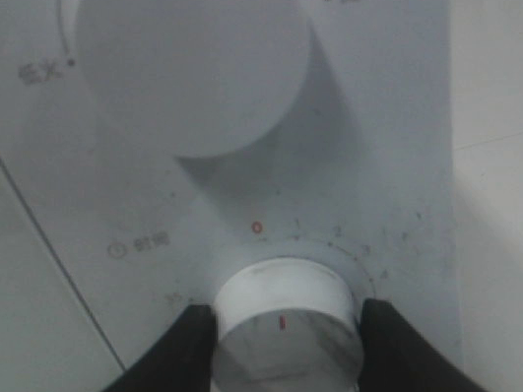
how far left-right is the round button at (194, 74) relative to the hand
left: 0.6 in
